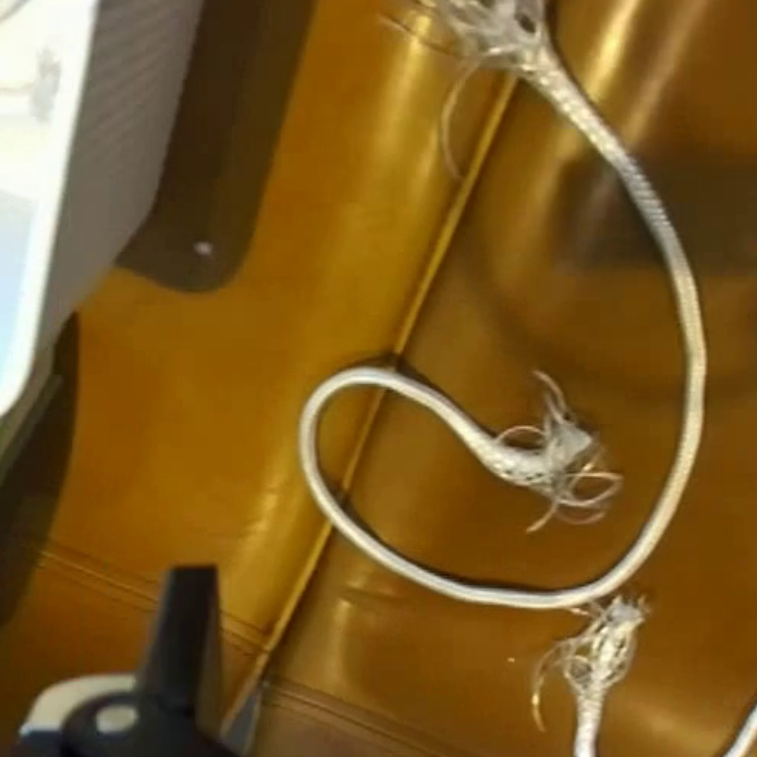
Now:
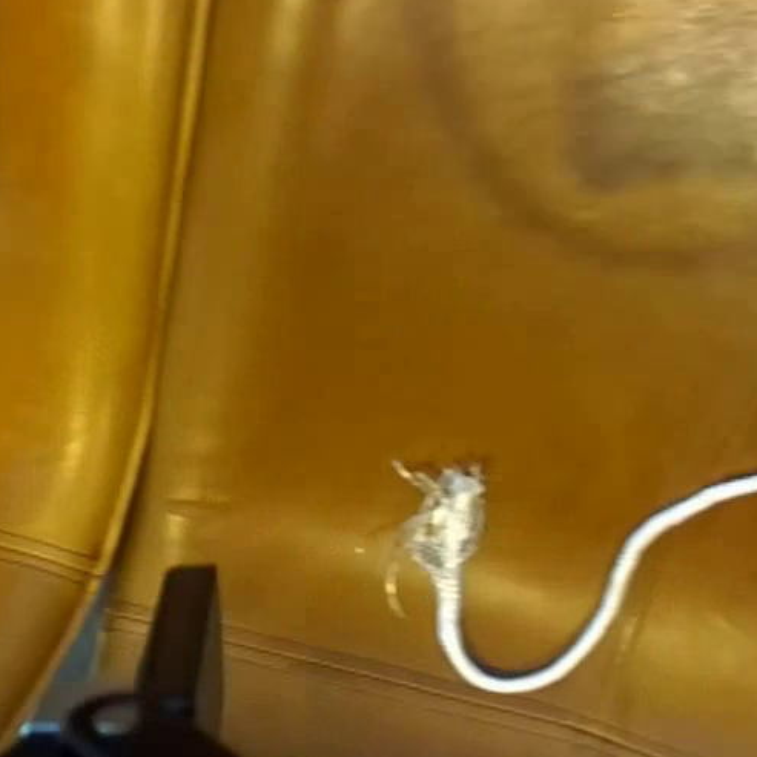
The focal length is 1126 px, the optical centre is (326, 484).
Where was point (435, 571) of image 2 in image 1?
[581, 691]
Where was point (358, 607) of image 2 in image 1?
[503, 715]
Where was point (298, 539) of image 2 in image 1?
[457, 641]
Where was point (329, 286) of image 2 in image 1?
[539, 411]
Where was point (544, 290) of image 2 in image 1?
[741, 445]
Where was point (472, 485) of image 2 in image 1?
[634, 616]
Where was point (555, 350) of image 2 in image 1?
[739, 501]
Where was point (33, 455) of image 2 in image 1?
[219, 525]
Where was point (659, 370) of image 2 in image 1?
out of view
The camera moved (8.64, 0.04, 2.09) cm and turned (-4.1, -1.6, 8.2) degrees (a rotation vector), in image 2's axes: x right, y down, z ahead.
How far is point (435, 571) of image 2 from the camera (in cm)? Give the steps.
Same point in image 1: (581, 691)
Lens distortion: small
With the camera's turn undone = (581, 691) rotated by (4.1, 1.6, -8.2) degrees = (633, 570)
Disparity in x = 633 - 435 = 198 px
Pixels from centre = 633 - 326 = 307 px
Depth = (focal length × move right - pixels from centre × move ahead) / disparity = (1126 × 8.64 - 307 × 2.09) / 198 = (9728.64 - 641.63) / 198 = 9087.01 / 198 = 45.9 cm
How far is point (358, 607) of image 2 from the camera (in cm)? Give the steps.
Same point in image 1: (503, 715)
Lens distortion: small
With the camera's turn undone = (503, 715) rotated by (4.1, 1.6, -8.2) degrees = (558, 604)
Disparity in x = 558 - 358 = 200 px
Pixels from centre = 558 - 326 = 232 px
Depth = (focal length × move right - pixels from centre × move ahead) / disparity = (1126 × 8.64 - 232 × 2.09) / 200 = (9728.64 - 484.88) / 200 = 9243.76 / 200 = 46.2 cm
